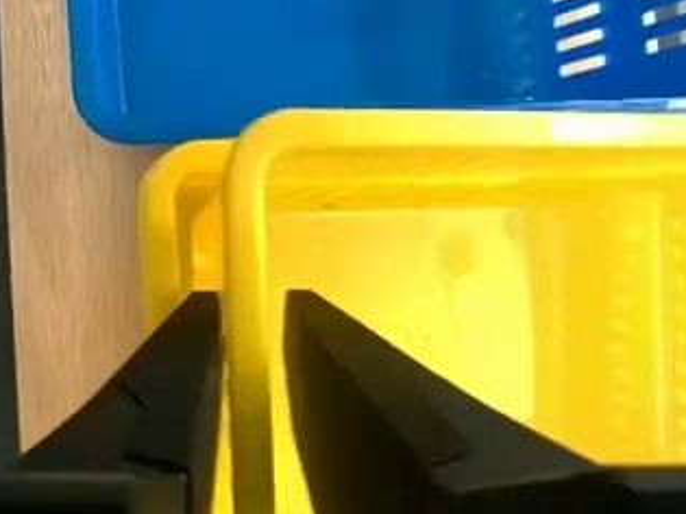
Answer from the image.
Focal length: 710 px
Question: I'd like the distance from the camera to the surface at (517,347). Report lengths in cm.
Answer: 20.1 cm

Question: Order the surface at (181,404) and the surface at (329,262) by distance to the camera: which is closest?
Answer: the surface at (181,404)

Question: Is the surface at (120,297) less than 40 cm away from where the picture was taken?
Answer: yep

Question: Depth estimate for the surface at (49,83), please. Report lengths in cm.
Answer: 15.8 cm

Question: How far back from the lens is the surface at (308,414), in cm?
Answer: 9.4 cm

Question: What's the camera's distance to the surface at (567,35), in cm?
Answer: 20.7 cm

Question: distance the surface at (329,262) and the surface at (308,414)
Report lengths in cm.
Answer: 8.5 cm

